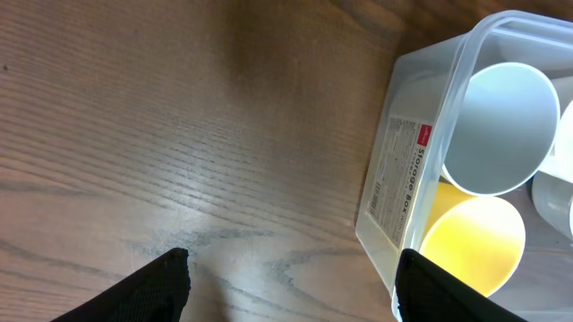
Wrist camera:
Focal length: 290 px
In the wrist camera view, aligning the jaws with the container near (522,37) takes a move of 4.7 inches right and 2.5 inches up.
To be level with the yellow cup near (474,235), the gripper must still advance 3.4 inches.
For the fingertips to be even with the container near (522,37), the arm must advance 3.6 inches.
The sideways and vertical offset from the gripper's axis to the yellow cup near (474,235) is 5.1 inches right and 2.5 inches down.
